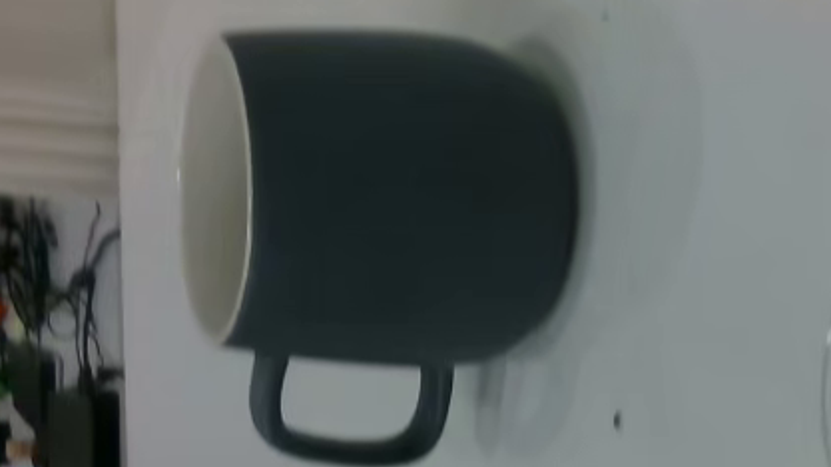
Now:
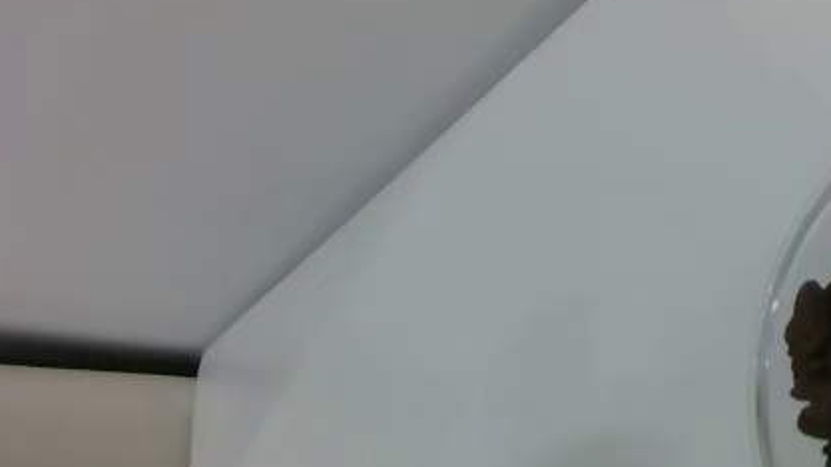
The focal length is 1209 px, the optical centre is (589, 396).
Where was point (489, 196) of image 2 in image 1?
out of view
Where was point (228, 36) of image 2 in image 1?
out of view
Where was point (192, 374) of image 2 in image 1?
out of view
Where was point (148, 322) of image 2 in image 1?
out of view
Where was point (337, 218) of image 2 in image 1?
out of view
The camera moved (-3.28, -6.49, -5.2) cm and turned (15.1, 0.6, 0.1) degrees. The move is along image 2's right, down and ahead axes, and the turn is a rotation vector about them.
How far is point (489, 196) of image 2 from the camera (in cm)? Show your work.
Match in image 1: out of view, so can't triangulate
Depth ~ 53.3 cm
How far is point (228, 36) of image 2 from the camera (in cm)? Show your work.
Match in image 1: out of view, so can't triangulate
Depth ~ 52.9 cm
